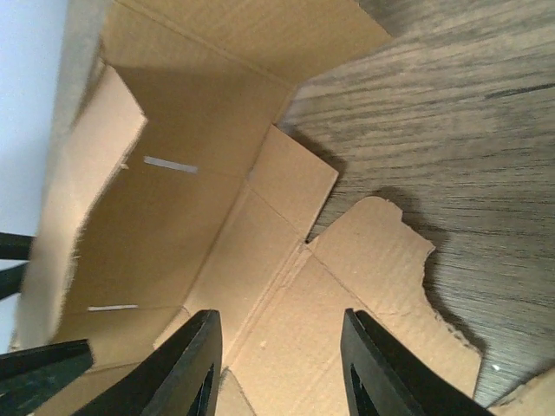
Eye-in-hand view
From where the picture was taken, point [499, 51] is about 5.1 inches away.
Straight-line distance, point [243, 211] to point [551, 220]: 6.2 inches.
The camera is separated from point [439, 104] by 5.6 inches.
